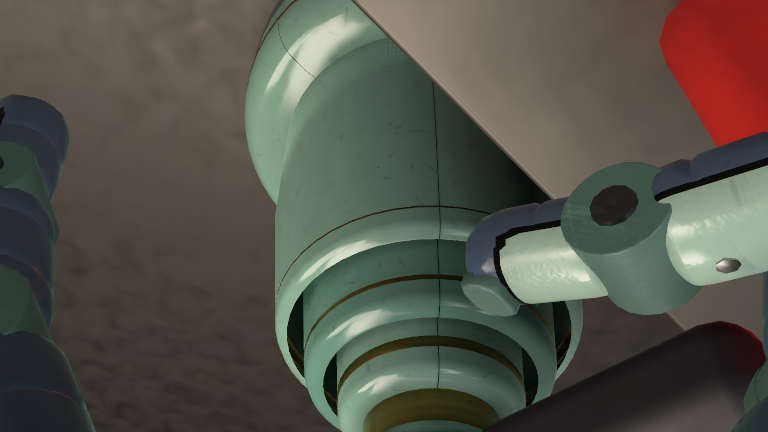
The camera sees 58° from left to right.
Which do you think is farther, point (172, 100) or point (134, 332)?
point (134, 332)

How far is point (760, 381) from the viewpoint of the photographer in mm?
65

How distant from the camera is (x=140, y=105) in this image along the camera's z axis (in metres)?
1.09

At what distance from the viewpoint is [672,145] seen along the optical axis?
0.602 ft

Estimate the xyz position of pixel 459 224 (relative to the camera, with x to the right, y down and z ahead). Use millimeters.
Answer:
(64, 7, 592)

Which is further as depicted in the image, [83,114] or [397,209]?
[83,114]

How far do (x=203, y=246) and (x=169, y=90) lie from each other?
325mm

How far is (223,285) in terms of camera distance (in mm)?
1344

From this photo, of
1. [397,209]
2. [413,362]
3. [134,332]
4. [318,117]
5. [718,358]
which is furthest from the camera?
[134,332]

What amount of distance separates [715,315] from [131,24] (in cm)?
95.4

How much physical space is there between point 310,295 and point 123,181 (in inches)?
25.67

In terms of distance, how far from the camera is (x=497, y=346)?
1.953ft

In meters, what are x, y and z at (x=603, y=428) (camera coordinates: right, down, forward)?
(0.038, 0.037, 0.121)

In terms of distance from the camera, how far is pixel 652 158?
0.19 metres

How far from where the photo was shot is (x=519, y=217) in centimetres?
7.5

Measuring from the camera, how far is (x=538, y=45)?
6.52 inches

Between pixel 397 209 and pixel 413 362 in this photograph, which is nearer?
pixel 413 362

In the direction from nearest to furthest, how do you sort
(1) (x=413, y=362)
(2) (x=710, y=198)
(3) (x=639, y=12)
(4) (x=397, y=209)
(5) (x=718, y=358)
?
(2) (x=710, y=198), (5) (x=718, y=358), (3) (x=639, y=12), (1) (x=413, y=362), (4) (x=397, y=209)

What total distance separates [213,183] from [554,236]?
115.4 centimetres

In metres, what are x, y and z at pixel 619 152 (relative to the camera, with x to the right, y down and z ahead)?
(0.062, -0.017, 0.185)

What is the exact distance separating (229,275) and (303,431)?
53.4 cm

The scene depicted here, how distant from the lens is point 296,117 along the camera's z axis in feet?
2.76

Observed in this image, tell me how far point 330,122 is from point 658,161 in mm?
567
